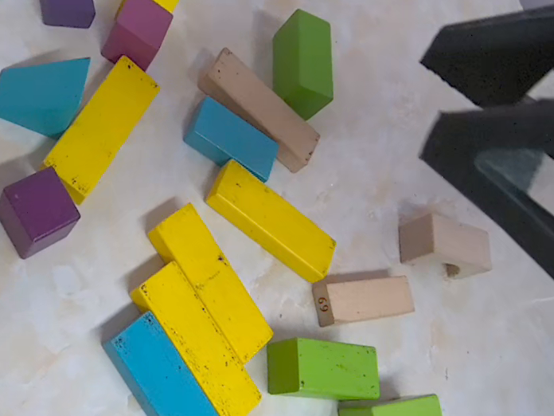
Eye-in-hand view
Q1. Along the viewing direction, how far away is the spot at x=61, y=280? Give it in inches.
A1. Approximately 10.6 in.

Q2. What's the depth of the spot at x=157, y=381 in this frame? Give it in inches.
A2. Approximately 10.6 in.

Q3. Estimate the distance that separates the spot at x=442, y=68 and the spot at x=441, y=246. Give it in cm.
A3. Approximately 20.6 cm.

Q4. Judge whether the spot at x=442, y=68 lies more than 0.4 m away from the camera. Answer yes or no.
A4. No.

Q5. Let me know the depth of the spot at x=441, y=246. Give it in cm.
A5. Approximately 42.1 cm.

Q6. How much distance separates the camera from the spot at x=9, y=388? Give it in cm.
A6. Approximately 23.3 cm.

